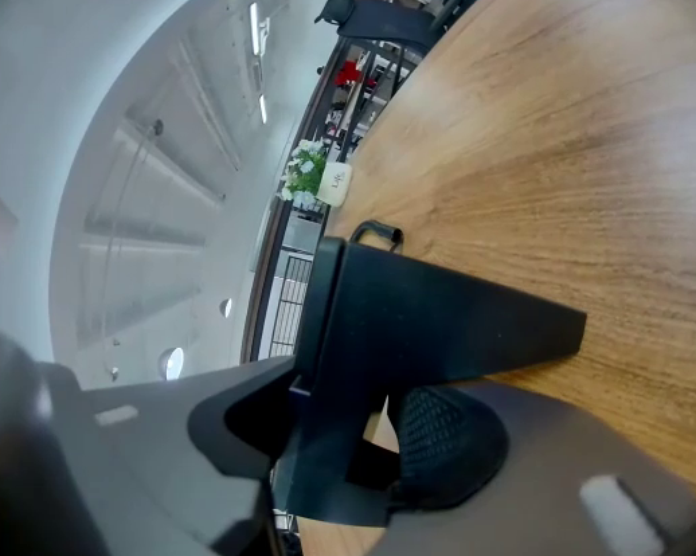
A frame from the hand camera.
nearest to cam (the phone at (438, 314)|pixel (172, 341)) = the phone at (438, 314)
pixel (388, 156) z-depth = 1.0 ft
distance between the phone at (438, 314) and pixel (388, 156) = 1.0 ft
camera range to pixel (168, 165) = 8.3 ft
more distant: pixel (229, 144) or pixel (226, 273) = pixel (226, 273)
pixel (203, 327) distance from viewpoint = 16.4 ft
